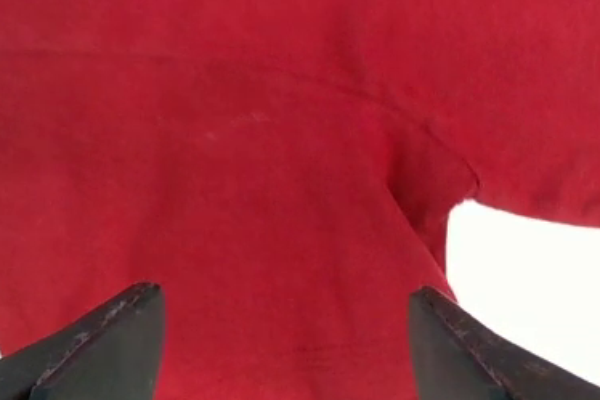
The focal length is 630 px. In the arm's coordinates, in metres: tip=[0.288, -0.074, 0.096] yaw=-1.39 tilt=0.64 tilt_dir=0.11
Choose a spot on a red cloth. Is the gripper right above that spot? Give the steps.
Red cloth: at (218, 63)
Spot straight below the gripper: (283, 214)
Offset right in the picture ≈ -0.021 m
Offset up in the picture ≈ 0.054 m
Picture right, in the arm's axes = (cos(yaw), sin(yaw)) = (cos(-1.39), sin(-1.39)) = (0.180, -0.984)
Picture up, in the arm's axes = (-sin(yaw), cos(yaw)) = (0.984, 0.180)
Move = offset right × picture right + offset up × picture up = -0.021 × (0.180, -0.984) + 0.054 × (0.984, 0.180) = (0.049, 0.030) m
Goal = tip + move = (0.288, -0.074) + (0.049, 0.030) = (0.337, -0.044) m
Length of the move = √(0.049² + 0.030²) = 0.057 m
Lined up (within 0.02 m)? 0.057 ≥ 0.02, so no
